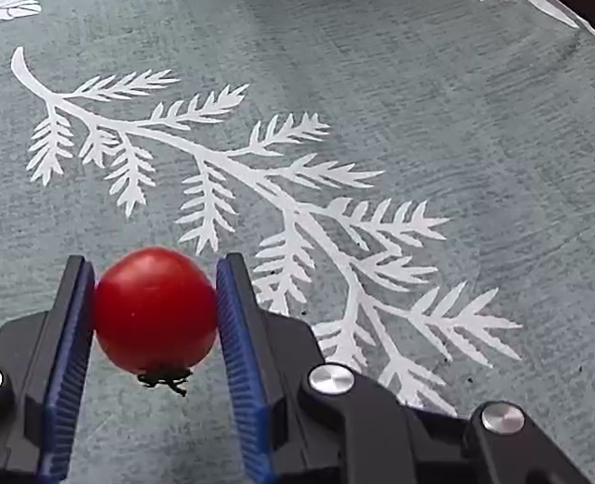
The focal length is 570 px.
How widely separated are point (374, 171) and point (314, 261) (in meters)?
0.047

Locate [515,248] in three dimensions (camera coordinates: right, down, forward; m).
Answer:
(0.074, 0.005, 0.183)

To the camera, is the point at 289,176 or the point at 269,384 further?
the point at 289,176

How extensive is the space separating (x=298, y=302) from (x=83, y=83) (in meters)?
0.152

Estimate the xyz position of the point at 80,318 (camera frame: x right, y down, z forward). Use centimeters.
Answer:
(-3.9, 1.5, 10.0)

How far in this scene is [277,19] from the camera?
10.93 inches

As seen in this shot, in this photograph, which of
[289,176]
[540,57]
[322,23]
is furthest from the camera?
[322,23]

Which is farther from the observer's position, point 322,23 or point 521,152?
point 322,23

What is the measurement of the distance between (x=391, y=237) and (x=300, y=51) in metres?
0.116

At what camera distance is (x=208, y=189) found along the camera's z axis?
20.4cm

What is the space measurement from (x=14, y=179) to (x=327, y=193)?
12.4cm

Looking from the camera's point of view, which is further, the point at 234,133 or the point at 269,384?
the point at 234,133

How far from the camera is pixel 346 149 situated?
0.216 metres

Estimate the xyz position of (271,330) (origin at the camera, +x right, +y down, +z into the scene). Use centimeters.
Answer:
(-0.4, 1.6, 10.1)

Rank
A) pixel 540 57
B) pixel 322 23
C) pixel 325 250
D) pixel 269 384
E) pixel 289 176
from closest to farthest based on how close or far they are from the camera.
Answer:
1. pixel 269 384
2. pixel 325 250
3. pixel 289 176
4. pixel 540 57
5. pixel 322 23

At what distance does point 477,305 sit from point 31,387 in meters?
0.132

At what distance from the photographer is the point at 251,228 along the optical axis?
0.193 m

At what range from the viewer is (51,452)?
0.072 metres

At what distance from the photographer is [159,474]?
0.138 metres

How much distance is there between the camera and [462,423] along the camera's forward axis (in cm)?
8.7

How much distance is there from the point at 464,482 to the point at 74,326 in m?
0.071

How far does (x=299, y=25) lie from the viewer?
0.273m

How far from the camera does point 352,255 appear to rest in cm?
18.3
